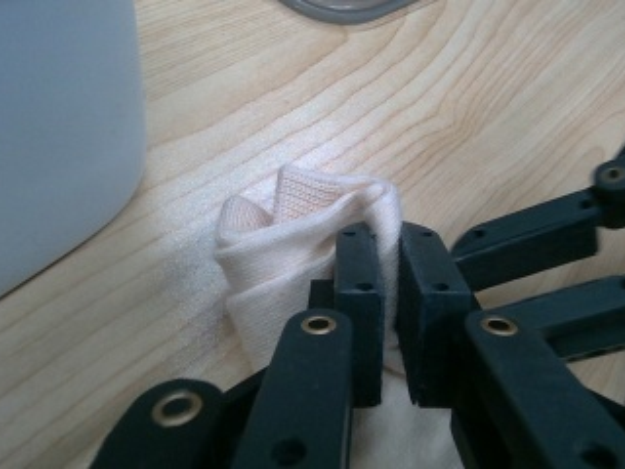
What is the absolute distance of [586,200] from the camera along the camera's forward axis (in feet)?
0.363

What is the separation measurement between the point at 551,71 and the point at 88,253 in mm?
236

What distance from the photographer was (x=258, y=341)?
100 mm

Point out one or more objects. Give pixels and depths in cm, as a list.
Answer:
- sock (305, 229): 8.9 cm

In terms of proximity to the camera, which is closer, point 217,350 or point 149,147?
point 217,350

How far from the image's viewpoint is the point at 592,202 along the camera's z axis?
4.31 inches

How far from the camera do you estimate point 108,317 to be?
0.367 ft

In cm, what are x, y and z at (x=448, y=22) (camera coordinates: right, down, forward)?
(7.2, -11.3, 22.0)

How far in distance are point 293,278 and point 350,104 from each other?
3.96 inches

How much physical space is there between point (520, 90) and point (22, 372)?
22.5 cm

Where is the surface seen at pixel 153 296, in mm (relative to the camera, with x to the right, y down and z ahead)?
(-43, 17, 117)

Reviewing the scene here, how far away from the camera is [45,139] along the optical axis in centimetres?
8.0

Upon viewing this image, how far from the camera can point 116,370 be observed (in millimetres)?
106

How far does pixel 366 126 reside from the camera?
0.168 meters

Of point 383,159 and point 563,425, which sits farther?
point 383,159

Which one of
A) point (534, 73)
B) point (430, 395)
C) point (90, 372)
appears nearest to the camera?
point (430, 395)

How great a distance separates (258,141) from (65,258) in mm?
70

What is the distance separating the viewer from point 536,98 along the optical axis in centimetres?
20.5
